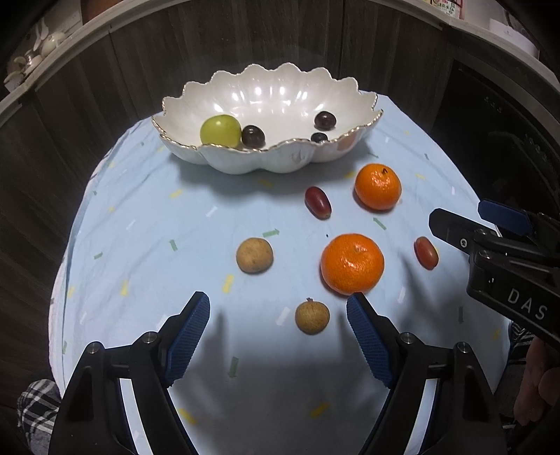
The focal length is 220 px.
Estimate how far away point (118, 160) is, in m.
0.260
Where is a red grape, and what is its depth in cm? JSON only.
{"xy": [317, 202], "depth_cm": 18.7}
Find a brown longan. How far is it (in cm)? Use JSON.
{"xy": [254, 254], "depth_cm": 15.3}
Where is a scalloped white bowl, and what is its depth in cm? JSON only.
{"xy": [280, 88], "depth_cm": 30.1}
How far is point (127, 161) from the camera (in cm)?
25.5
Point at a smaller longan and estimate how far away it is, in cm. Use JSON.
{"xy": [312, 317], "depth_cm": 12.9}
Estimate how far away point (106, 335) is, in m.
0.128
